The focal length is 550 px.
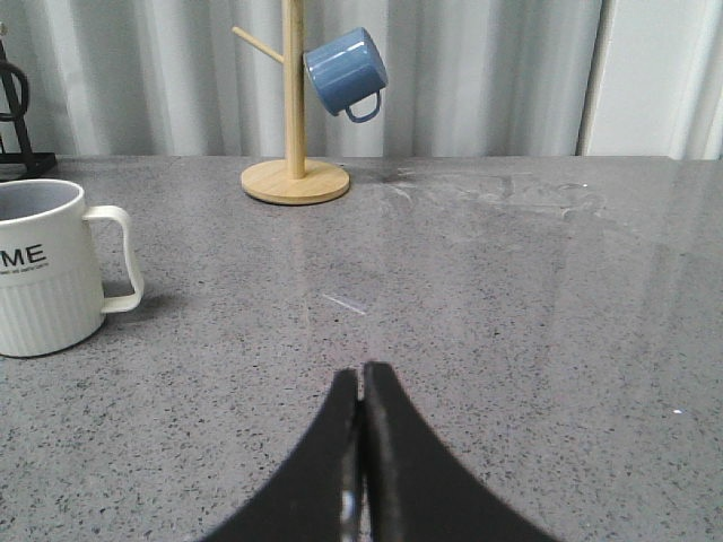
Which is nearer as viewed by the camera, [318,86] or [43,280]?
[43,280]

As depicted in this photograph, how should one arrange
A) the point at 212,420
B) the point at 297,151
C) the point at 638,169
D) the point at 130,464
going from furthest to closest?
the point at 638,169, the point at 297,151, the point at 212,420, the point at 130,464

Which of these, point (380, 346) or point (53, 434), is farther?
point (380, 346)

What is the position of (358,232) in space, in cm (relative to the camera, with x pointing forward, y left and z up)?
(53.7, 0.7, 2.7)

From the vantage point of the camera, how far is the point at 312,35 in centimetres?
72.0

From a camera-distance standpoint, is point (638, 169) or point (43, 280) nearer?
point (43, 280)

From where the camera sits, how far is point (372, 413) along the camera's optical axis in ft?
0.303

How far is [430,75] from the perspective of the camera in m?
0.748

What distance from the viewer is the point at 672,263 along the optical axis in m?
0.477

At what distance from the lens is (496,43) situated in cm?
72.3

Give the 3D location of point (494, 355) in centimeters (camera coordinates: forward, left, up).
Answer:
(35.8, -8.3, -6.2)

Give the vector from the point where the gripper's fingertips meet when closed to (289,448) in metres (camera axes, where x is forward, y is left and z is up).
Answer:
(0.167, 0.040, -0.065)

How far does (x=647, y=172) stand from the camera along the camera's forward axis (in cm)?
70.7

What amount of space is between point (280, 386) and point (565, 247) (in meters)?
0.304

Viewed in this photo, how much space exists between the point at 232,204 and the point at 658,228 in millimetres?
435

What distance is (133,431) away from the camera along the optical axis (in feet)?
0.973

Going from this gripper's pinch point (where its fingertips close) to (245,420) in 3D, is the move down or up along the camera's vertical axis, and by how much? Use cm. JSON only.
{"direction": "down", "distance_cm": 5.6}

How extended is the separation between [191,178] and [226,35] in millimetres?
199

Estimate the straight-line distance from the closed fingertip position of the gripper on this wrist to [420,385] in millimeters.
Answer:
219

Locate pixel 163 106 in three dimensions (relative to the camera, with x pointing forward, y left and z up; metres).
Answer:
(0.757, 0.276, 0.207)

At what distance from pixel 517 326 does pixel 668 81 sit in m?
0.530

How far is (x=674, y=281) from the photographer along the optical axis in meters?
0.448

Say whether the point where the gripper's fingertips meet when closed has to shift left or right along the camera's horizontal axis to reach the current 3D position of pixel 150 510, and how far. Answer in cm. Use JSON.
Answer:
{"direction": "left", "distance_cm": 9.8}

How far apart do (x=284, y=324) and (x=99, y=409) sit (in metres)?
0.125

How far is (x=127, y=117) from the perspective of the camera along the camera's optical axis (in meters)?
0.766

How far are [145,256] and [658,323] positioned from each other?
1.349ft

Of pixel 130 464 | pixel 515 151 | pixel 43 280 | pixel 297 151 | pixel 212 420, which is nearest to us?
pixel 130 464
